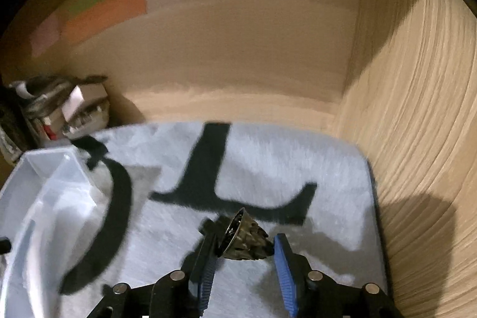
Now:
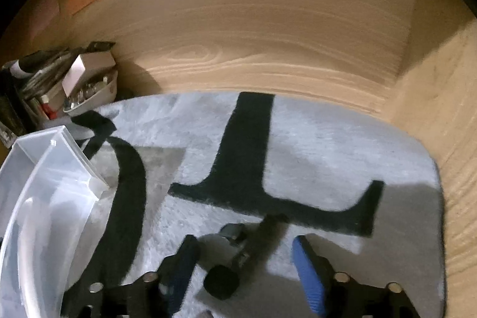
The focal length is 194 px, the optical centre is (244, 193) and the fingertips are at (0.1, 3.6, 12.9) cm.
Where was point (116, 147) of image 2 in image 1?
[109, 166]
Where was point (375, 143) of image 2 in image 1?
[310, 154]
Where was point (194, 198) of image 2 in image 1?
[165, 201]
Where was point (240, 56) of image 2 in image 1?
[208, 90]
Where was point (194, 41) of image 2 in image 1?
[172, 78]
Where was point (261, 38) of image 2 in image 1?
[223, 75]
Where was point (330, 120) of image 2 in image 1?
[272, 139]
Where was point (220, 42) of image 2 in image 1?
[191, 80]
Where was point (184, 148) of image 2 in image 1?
[160, 166]
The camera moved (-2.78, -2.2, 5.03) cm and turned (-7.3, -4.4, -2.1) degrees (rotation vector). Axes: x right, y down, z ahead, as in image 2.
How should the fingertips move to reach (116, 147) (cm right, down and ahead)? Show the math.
Same point in image 1: (109, 166)
Lens distortion: too large to triangulate
Depth ~ 17.0 cm
Right of the camera ~ -13.6 cm
Down from the camera ~ -4.9 cm
Offset = (right, down, depth) - fingertips = (-13.6, -4.9, 17.0) - (0.1, 3.6, 12.9) = (-13.7, -8.5, 4.1) cm
Between the fingers? no
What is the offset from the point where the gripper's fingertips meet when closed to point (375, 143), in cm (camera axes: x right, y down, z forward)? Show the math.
Same point in image 1: (310, 154)
Lens distortion: too large to triangulate
Depth ~ 14.8 cm
Right of the camera ~ 12.4 cm
Down from the camera ~ -4.7 cm
Offset = (right, down, depth) - fingertips = (12.4, -4.7, 14.8) - (0.1, 3.6, 12.9) = (12.3, -8.3, 1.9) cm
Between the fingers? no
